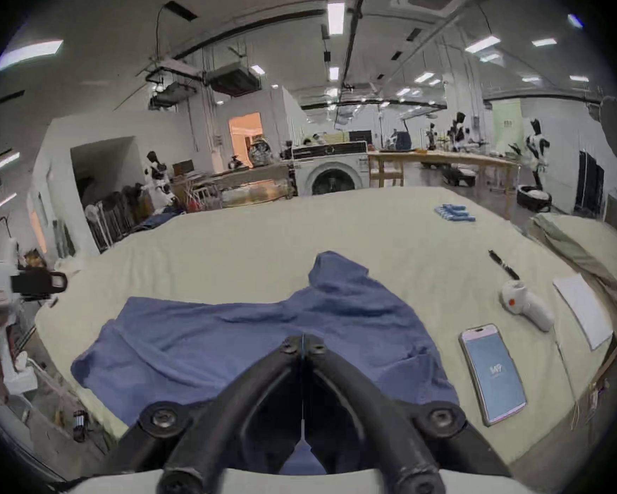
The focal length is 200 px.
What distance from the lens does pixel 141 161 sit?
3603 mm

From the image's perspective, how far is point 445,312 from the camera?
11.05 inches

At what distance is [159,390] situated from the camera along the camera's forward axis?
0.198 metres

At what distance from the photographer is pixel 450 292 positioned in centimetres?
31.6

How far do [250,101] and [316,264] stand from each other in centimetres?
708.5

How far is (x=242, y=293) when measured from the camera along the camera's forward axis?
0.410 metres

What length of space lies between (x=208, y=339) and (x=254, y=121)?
700.2cm

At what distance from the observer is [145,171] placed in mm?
2868

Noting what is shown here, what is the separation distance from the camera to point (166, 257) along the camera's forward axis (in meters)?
0.612

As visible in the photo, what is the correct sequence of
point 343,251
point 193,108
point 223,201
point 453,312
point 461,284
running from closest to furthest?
point 453,312
point 461,284
point 343,251
point 223,201
point 193,108

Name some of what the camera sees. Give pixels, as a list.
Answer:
- phone (492, 375)

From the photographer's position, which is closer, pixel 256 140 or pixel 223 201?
pixel 256 140

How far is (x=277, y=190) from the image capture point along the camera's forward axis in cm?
212.5

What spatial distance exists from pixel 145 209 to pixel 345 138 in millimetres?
7305

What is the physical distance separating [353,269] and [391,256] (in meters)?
0.131

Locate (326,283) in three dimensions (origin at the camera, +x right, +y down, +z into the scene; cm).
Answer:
(3.3, 6.9, 37.4)

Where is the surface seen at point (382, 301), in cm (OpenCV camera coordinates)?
(12.3, 9.0, 31.2)

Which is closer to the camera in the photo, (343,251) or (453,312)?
(453,312)
